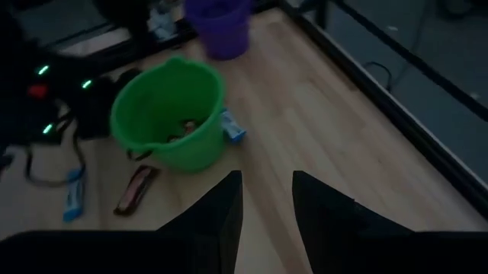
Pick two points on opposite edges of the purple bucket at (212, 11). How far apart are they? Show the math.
Physical size ≈ 11.1 cm
Edges: (196, 30), (248, 30)
Apparent size = 248 − 196 = 52 px
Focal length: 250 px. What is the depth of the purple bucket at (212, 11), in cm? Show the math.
Distance = focal length × physical size / apparent size = 250 × 11.1 / 52 = 53.4 cm
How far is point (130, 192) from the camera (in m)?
0.414
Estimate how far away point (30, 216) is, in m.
0.436
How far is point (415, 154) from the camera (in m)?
0.393
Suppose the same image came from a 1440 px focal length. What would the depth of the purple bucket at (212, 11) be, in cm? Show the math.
Distance = focal length × physical size / apparent size = 1440 × 11.1 / 52 = 307.4 cm
